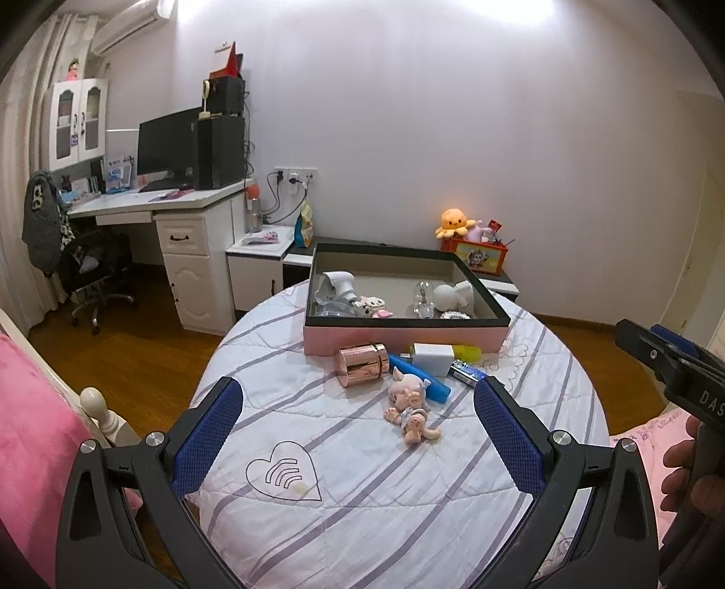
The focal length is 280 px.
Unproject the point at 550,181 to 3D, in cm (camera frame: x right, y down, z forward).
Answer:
(114.6, -68.8, 124.3)

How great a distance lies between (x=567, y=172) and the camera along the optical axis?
1190mm

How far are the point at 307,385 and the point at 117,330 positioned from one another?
167.9 cm

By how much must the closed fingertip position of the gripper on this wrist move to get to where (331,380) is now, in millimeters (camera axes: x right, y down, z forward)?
(-27, 60, 180)

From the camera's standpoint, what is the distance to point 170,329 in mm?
1339

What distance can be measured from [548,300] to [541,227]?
0.553 meters

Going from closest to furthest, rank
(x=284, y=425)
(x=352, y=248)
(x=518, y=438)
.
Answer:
1. (x=518, y=438)
2. (x=284, y=425)
3. (x=352, y=248)

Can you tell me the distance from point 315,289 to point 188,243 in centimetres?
97.3

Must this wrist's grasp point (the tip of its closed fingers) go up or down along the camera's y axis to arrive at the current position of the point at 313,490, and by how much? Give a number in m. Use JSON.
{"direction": "down", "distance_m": 0.129}

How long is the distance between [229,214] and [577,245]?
2104mm

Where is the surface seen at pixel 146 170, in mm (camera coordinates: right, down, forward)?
(-1296, -789, 1234)

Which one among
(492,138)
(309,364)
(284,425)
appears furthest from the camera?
(492,138)

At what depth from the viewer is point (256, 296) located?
1.376 metres

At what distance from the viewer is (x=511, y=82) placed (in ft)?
3.254

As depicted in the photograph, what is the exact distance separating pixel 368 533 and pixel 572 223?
1930mm

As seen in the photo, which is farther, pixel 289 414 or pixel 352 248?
pixel 352 248

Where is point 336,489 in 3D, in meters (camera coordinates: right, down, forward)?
(-0.016, 0.164, 0.197)

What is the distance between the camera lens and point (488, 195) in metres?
1.353

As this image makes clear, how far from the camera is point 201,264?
1.130 meters

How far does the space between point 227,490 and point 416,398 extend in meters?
0.197

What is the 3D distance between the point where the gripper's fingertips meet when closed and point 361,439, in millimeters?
155

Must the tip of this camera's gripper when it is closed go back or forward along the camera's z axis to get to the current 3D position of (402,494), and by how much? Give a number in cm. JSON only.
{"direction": "forward", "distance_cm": 6.6}

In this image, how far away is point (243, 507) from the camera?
169mm

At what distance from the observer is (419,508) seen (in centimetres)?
18.4

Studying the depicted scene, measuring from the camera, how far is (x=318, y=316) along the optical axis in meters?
0.321

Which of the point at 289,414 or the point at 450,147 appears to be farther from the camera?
the point at 450,147

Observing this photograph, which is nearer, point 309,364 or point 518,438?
point 518,438
